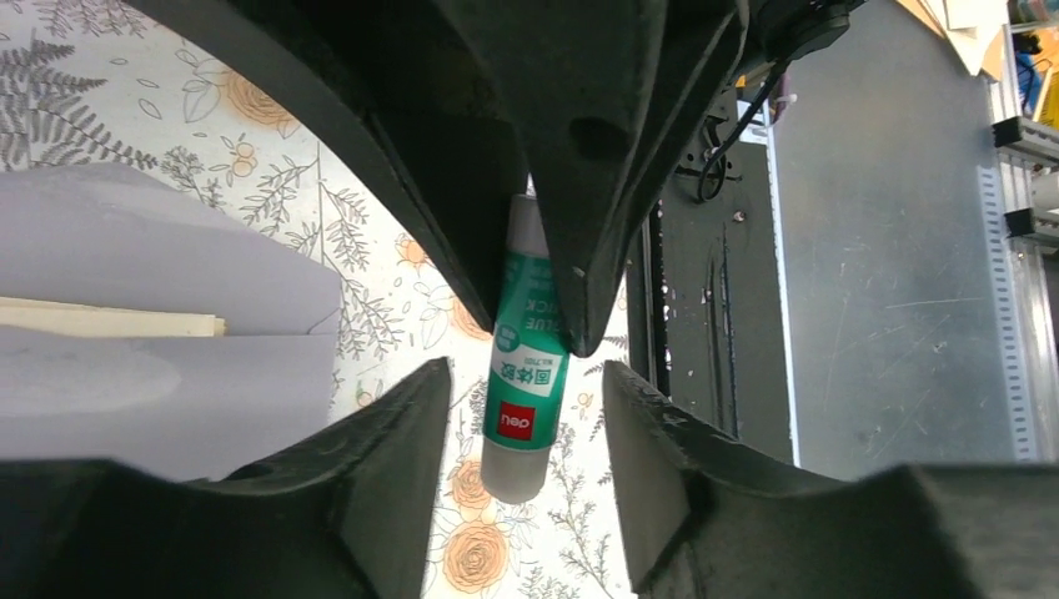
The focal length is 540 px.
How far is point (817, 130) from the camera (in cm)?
49.3
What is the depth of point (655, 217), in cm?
40.3
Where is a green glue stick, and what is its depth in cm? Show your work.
Pixel: (531, 358)
Edge pixels: (493, 346), (569, 355)
Span in the image = √((569 - 493)² + (355 - 346)²) = 77 px
Physical span ≈ 1.8 cm
Distance = focal length · physical span / span in the image = 540 · 1.8 / 77 = 12.6 cm
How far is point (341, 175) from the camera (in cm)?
30.7
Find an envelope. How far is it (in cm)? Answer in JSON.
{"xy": [185, 406], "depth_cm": 26.1}
